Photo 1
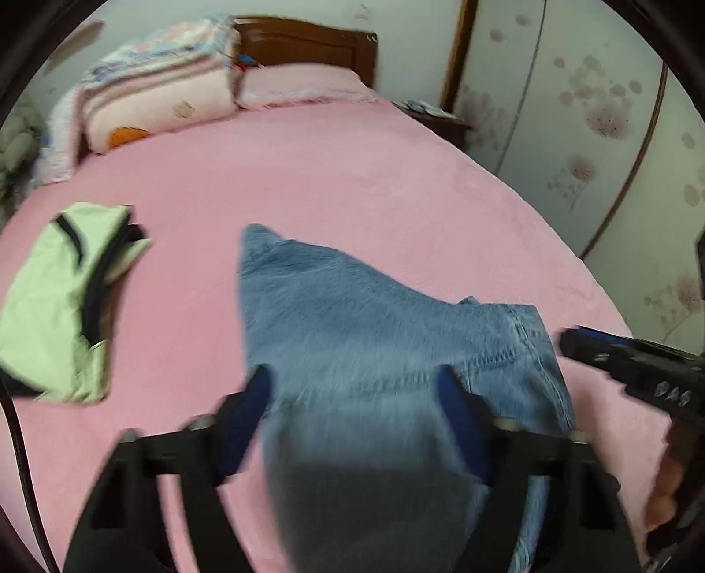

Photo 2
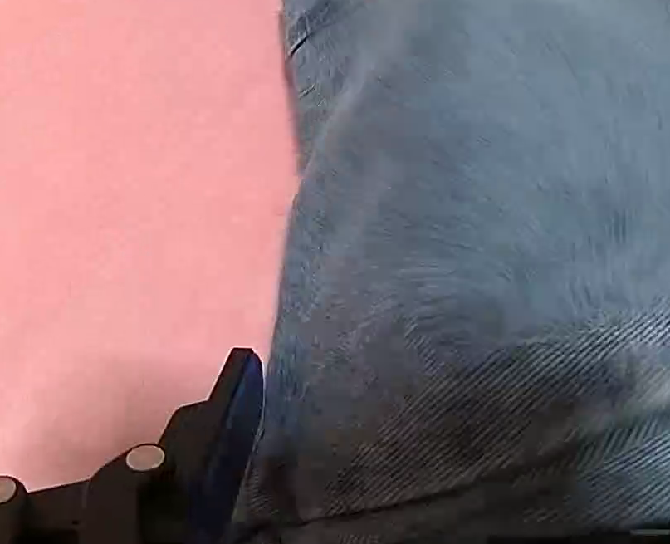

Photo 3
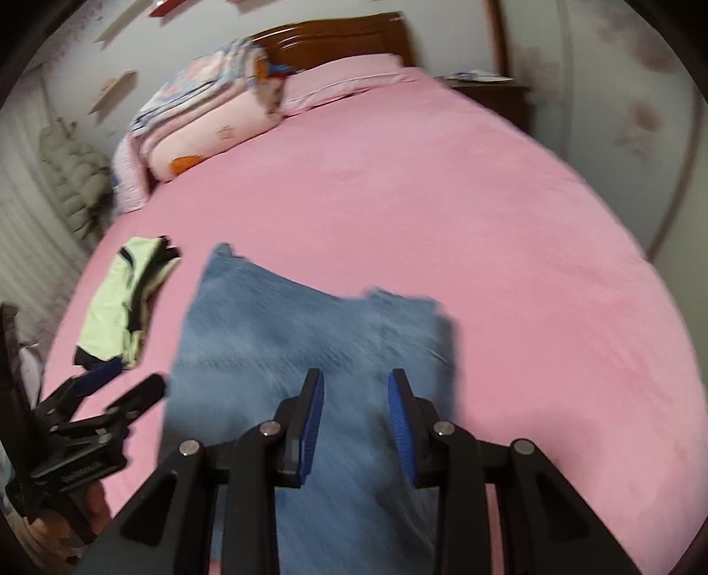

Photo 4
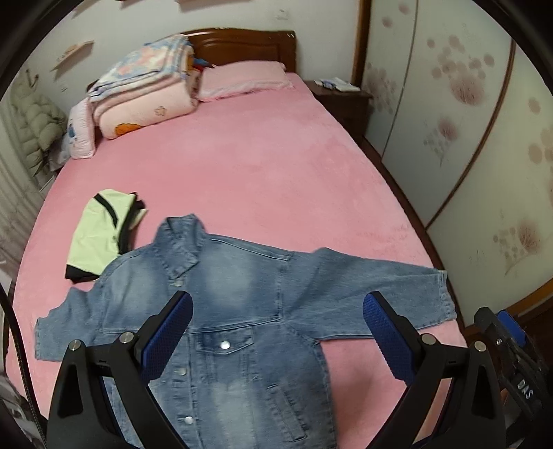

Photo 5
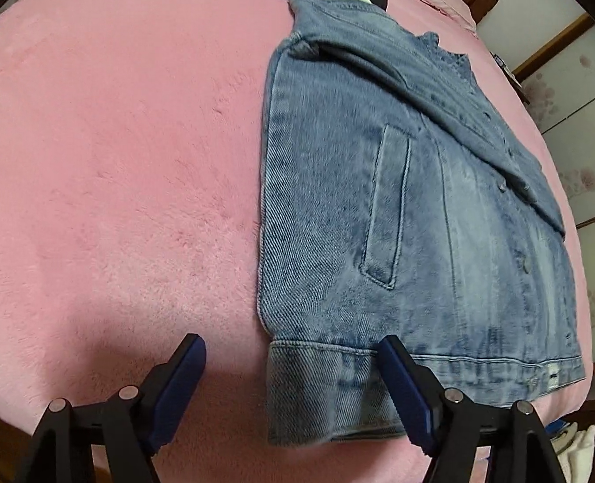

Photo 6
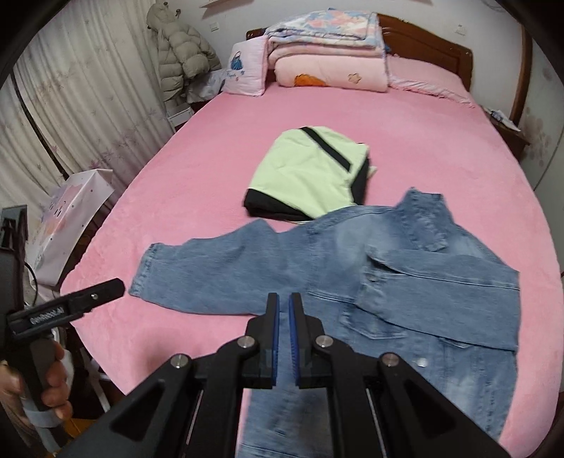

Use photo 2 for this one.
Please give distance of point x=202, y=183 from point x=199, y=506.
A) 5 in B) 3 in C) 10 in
A
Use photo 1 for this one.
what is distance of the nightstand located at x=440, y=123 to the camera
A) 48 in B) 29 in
A
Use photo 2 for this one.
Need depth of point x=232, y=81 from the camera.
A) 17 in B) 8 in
B
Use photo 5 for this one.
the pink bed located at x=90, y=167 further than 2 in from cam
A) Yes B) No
A
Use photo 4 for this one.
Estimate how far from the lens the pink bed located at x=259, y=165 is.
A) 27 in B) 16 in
A
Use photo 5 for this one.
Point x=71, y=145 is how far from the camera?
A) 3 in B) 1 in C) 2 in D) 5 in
D
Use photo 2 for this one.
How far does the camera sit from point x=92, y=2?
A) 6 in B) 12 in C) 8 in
C
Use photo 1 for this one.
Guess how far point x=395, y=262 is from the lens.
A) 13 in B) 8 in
A
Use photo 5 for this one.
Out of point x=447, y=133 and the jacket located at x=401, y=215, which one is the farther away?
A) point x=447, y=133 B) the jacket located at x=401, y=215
A
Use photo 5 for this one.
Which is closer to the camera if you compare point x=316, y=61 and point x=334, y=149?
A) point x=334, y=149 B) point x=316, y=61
A
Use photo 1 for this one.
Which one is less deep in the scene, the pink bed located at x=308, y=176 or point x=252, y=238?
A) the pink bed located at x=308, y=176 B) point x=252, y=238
B
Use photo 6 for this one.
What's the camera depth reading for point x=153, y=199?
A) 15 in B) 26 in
B
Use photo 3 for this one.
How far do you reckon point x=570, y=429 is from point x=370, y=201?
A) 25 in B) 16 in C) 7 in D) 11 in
B
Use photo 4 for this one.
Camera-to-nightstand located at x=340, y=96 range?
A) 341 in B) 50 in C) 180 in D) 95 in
B
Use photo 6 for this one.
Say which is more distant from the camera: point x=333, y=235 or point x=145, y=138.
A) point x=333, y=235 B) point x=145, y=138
B
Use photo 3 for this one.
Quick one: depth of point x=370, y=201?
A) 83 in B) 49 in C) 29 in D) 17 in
D
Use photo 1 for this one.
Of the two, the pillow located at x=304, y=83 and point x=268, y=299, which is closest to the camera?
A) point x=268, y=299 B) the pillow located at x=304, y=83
A
